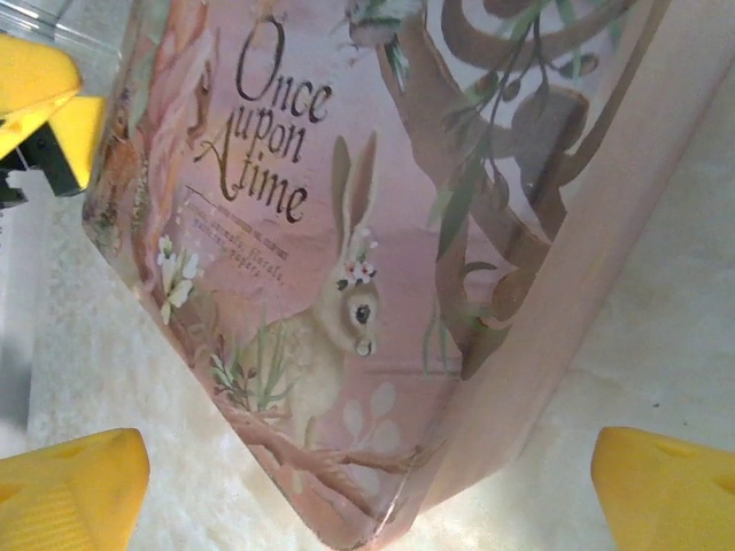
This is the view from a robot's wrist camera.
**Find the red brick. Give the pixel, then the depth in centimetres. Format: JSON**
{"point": null, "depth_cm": null}

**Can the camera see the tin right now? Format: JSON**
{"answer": true}

